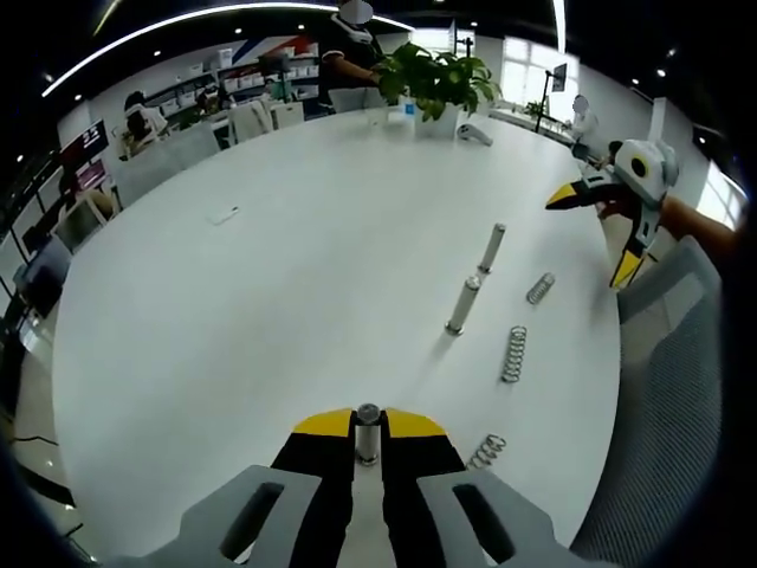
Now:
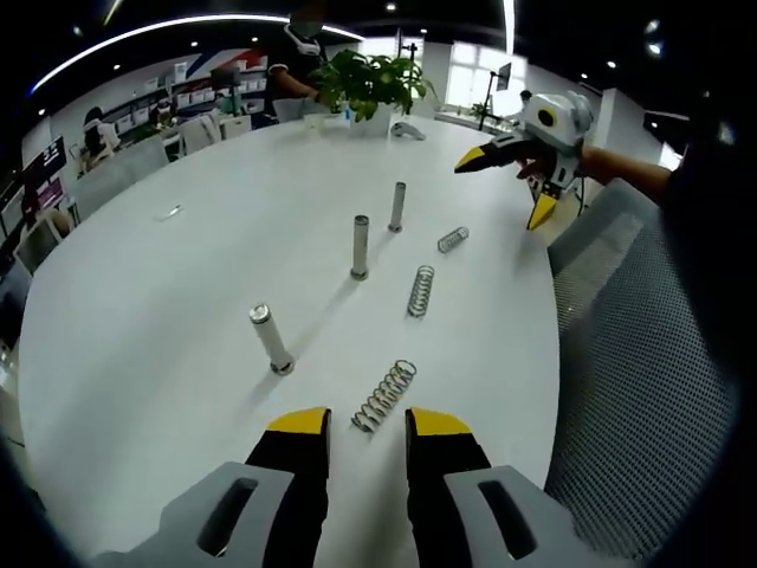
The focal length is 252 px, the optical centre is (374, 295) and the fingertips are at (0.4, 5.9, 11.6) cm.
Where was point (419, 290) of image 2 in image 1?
[512, 354]
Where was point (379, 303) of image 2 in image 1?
[472, 365]
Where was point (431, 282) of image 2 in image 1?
[523, 345]
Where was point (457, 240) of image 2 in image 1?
[544, 289]
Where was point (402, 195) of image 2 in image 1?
[499, 239]
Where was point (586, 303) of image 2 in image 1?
[642, 362]
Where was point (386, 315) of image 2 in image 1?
[478, 380]
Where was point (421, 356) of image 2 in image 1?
[510, 428]
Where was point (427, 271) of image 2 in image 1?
[521, 333]
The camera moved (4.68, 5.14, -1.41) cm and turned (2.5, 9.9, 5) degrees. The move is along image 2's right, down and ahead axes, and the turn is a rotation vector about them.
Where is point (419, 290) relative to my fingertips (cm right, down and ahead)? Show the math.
Match in image 1: (512, 354)
Lens distortion: too large to triangulate
Depth: about 20.8 cm
Right of the camera = (x - centre x) * depth / focal length = (419 - 374) * 20.8 / 252 = 3.7 cm
Down from the camera = (y - centre y) * depth / focal length = (290 - 295) * 20.8 / 252 = -0.4 cm
Offset = (right, down, depth) - fingertips = (3.7, -0.4, 20.8) - (0.4, 5.9, 11.6) = (3.3, -6.3, 9.2) cm
If I closed now, would that point be between the fingertips? no
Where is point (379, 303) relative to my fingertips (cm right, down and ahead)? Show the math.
Match in image 1: (472, 365)
Lens distortion: too large to triangulate
Depth: about 20.5 cm
Right of the camera = (x - centre x) * depth / focal length = (379 - 374) * 20.5 / 252 = 0.4 cm
Down from the camera = (y - centre y) * depth / focal length = (303 - 295) * 20.5 / 252 = 0.7 cm
Offset = (right, down, depth) - fingertips = (0.4, 0.7, 20.5) - (0.4, 5.9, 11.6) = (0.0, -5.2, 8.9) cm
If I closed now, would that point be between the fingertips? no
